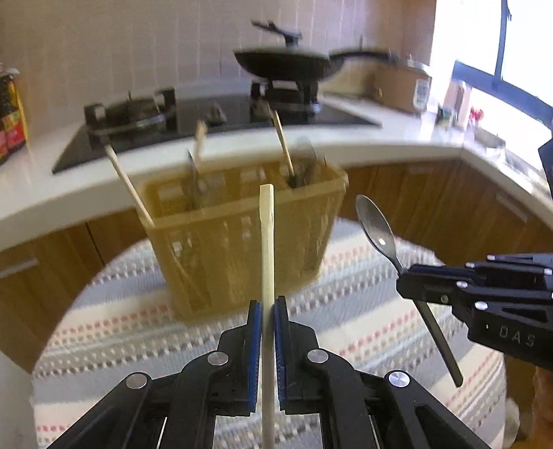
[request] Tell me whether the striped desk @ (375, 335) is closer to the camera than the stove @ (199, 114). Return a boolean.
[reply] True
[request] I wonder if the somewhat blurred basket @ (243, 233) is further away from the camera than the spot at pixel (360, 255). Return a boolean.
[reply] False
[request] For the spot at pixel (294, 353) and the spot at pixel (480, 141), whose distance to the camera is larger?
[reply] The spot at pixel (480, 141).
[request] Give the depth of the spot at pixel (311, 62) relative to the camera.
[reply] 52.6 cm.
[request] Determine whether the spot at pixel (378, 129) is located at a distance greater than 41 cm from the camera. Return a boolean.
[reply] True
